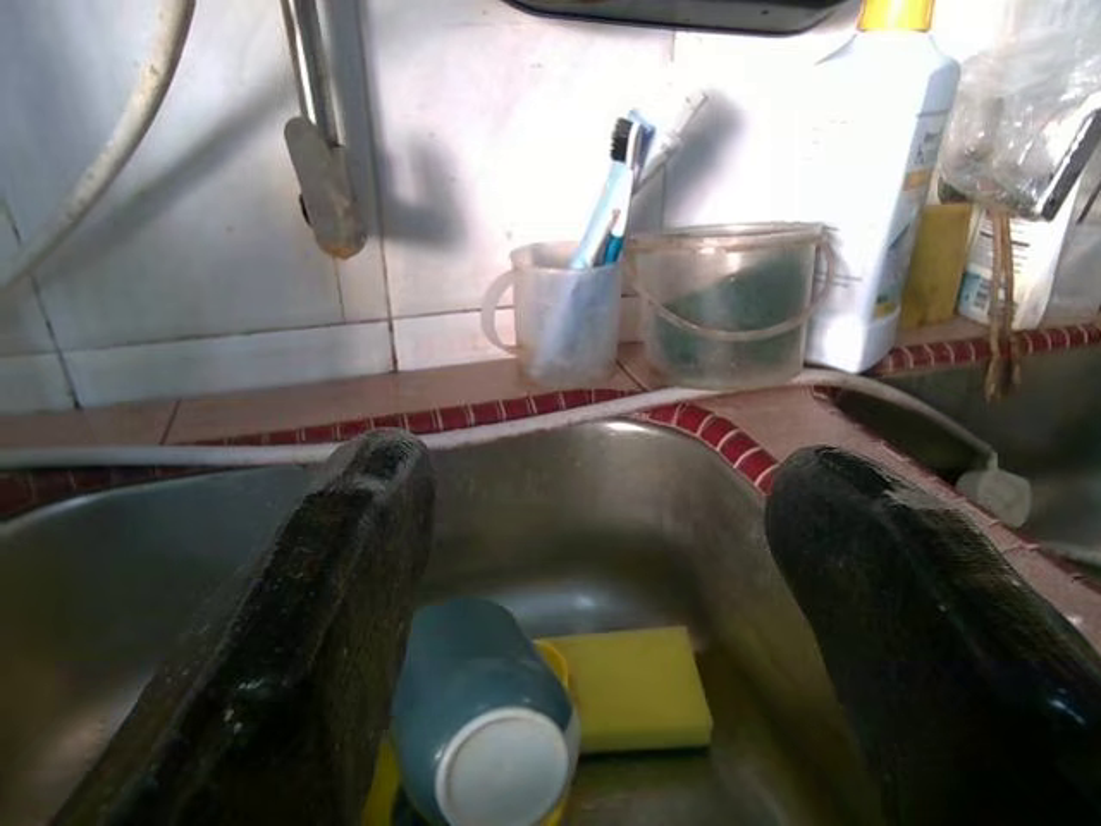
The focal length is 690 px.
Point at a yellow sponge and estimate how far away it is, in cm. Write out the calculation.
Pixel: (637, 689)
Endpoints: (623, 632), (633, 749)
Apparent size = √((633 - 623)² + (749 - 632)²) = 117 px
Real size ≈ 6.7 cm
Distance from the camera = focal length × real size / apparent size = 690 × 6.7 / 117 = 39.5 cm
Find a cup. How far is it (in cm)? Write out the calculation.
Pixel: (563, 308)
Endpoints: (551, 243), (551, 386)
Apparent size = 386 - 243 = 143 px
Real size ≈ 9.1 cm
Distance from the camera = focal length × real size / apparent size = 690 × 9.1 / 143 = 43.9 cm
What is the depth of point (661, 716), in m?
0.38
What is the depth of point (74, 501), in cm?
35.1
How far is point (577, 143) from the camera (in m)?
0.44
